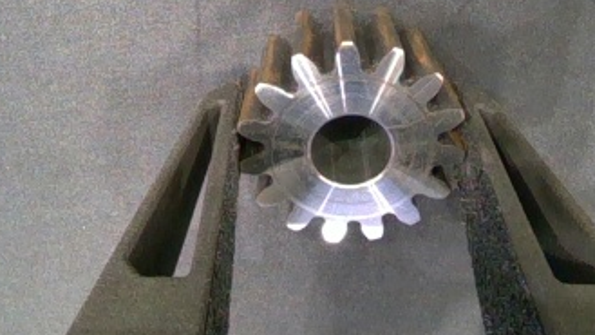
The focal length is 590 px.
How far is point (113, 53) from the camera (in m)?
0.129
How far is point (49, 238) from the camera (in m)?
0.153
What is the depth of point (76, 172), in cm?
14.4
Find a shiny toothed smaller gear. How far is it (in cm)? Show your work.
Position in the image: (349, 158)
Endpoints: (279, 204), (425, 74)
Apparent size = √((425 − 279)² + (204 − 74)²) = 195 px
Real size ≈ 3.7 cm
Distance from the camera = focal length × real size / apparent size = 590 × 3.7 / 195 = 11.2 cm
